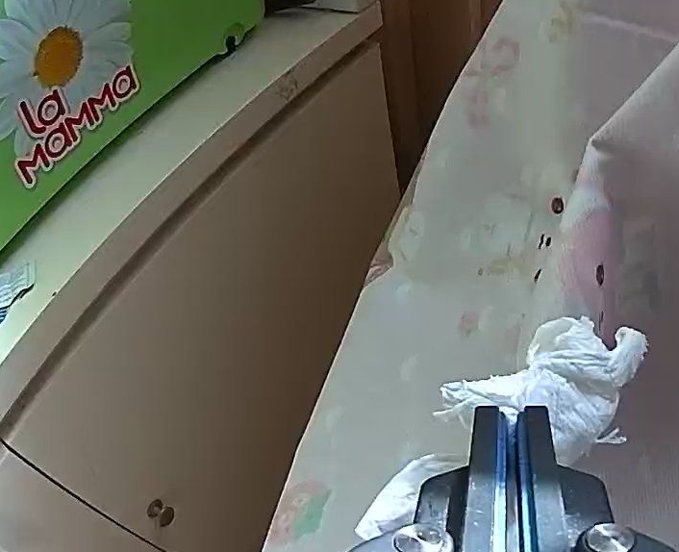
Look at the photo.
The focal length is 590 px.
What's the distance from my viewpoint to the spot at [188, 402]? No need to be exact.
Approx. 17 in
How much distance separates the camera from the spot at [650, 132]? No need to be exact.
Approx. 7 in
Depth of the spot at [167, 367] from the viewer? No need to be exact.
Approx. 16 in
distance camera the spot at [216, 0]
No need to be exact.
Approx. 16 in
Guess how far the spot at [500, 52] is from the lens. No need to be exact.
Approx. 10 in
Find the depth of the spot at [266, 432]. No need to be exact.
Approx. 21 in
Estimate how far from the lens the spot at [125, 392] is. No need to be exact.
Approx. 15 in
